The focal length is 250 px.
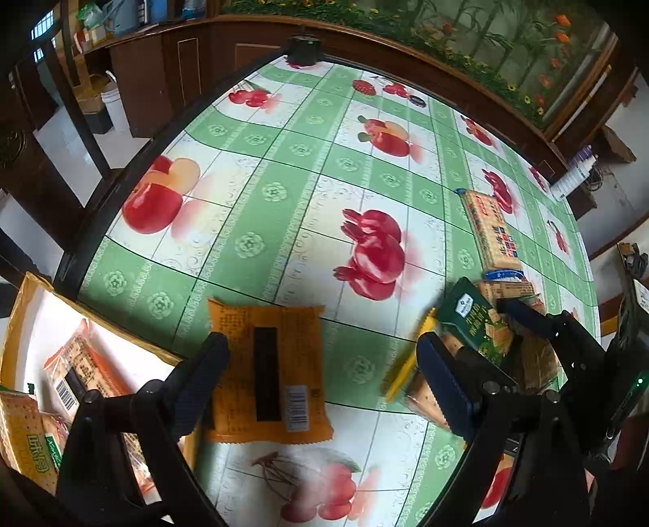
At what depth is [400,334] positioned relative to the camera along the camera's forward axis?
0.599 ft

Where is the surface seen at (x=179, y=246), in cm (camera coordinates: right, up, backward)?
(-11.2, 1.7, -17.4)

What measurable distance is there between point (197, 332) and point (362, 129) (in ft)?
0.955

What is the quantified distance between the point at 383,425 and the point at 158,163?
0.292 metres

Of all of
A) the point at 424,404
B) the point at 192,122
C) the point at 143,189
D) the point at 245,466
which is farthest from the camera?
the point at 192,122

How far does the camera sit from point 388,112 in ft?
1.055

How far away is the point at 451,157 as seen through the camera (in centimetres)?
30.7

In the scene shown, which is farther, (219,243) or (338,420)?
(219,243)

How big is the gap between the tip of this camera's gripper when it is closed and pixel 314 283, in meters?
0.059

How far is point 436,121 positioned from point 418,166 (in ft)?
0.563

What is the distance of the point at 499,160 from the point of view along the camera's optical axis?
0.359 m

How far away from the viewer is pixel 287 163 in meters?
0.230

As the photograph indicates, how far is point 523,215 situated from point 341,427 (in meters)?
0.402

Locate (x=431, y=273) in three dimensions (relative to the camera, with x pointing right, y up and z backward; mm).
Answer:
(99, -6, -212)

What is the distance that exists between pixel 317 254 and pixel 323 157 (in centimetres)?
11.6

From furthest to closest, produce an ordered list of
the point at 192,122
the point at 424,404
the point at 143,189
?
the point at 192,122 → the point at 143,189 → the point at 424,404

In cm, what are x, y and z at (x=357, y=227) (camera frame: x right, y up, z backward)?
(3.2, 3.5, -21.4)

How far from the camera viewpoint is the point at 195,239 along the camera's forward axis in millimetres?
180

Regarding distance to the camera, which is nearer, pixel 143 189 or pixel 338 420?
pixel 338 420

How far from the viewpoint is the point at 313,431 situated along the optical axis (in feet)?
0.424

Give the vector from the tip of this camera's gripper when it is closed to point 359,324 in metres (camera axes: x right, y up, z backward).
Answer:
(0.028, -0.007, -0.049)

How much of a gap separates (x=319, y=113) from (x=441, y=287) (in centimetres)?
25.4

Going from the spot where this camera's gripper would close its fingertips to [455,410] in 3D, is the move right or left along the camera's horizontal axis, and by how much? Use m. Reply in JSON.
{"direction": "right", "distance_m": 0.047}

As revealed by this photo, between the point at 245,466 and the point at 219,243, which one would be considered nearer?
the point at 245,466

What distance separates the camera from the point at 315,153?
0.243 metres

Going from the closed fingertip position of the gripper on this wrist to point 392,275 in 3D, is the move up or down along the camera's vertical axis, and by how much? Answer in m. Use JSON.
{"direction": "up", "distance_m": 0.028}

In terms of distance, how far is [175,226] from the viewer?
180 millimetres
